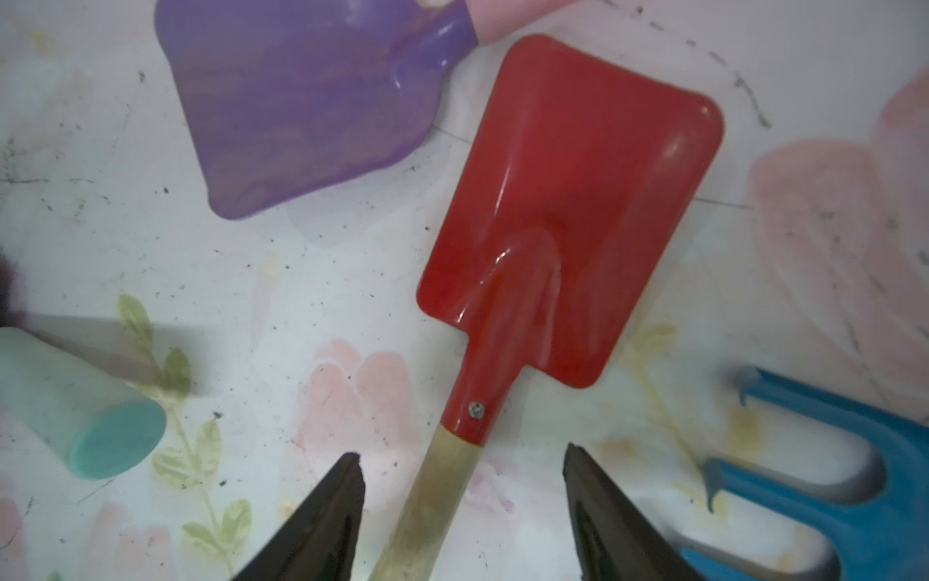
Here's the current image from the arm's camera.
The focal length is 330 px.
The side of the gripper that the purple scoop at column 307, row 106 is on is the left.
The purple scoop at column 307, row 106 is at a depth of 11.6cm.
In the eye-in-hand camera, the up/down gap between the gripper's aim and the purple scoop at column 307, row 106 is 8.9cm up.
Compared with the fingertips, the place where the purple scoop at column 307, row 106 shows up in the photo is higher.
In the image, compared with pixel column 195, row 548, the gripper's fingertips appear higher.
